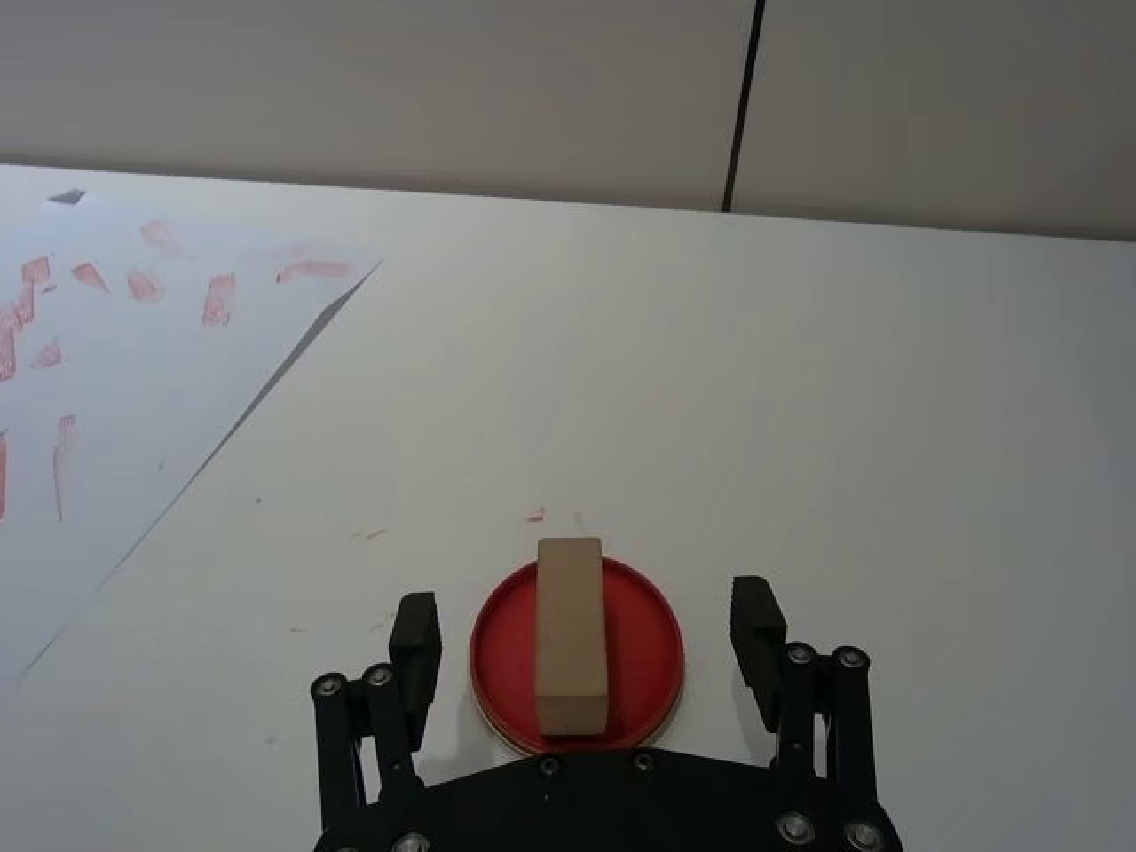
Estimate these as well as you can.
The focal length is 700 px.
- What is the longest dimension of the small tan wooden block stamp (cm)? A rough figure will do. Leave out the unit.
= 5
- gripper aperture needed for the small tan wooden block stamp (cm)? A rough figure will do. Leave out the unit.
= 2
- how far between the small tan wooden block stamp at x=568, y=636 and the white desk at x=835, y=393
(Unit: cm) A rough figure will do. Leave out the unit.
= 17
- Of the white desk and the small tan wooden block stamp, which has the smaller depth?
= small tan wooden block stamp
